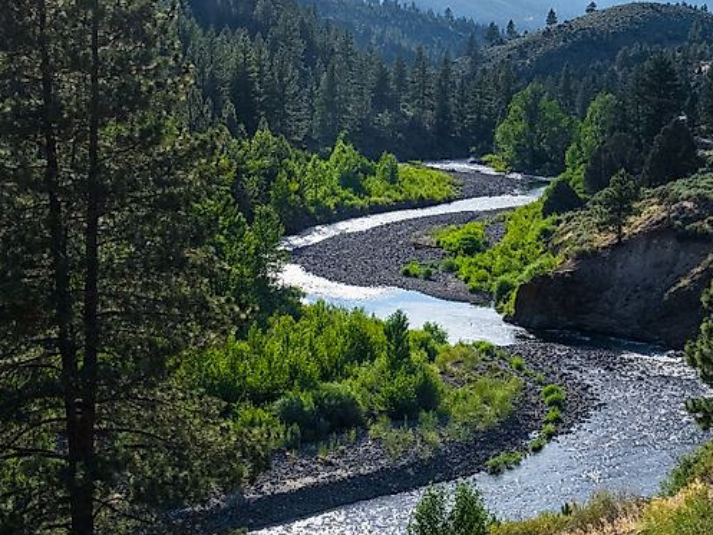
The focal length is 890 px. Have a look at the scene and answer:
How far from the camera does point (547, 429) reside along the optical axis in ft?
114

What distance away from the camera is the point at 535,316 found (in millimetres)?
51582

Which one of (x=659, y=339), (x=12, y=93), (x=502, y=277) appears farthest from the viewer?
(x=502, y=277)

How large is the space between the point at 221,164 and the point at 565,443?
23548 mm

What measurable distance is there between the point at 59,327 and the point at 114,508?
2966 millimetres

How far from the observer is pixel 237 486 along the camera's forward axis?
14.3 metres

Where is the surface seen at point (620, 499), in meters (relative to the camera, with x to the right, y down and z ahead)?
(5.38, 4.74, 17.95)

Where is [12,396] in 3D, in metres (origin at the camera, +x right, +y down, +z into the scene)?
(-4.91, 1.85, 12.88)

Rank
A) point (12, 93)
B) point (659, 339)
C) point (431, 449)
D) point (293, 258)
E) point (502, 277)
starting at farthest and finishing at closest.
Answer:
point (293, 258), point (502, 277), point (659, 339), point (431, 449), point (12, 93)

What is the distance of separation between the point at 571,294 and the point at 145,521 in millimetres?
40186

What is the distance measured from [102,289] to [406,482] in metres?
19.3

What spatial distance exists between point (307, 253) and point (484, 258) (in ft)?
49.2

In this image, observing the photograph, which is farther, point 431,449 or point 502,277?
point 502,277

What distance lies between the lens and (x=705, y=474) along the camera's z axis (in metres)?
14.0

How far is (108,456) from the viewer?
1319cm

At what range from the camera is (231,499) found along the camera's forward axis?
92.8ft

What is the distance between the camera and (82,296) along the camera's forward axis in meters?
13.2

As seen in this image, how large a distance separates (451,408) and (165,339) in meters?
24.2

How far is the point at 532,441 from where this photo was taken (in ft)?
111

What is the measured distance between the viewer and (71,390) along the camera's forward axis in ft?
43.3

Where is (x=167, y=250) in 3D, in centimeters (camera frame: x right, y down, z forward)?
(-282, -25, 1343)

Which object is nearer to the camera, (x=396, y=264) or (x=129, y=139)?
(x=129, y=139)

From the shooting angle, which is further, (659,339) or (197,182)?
(659,339)
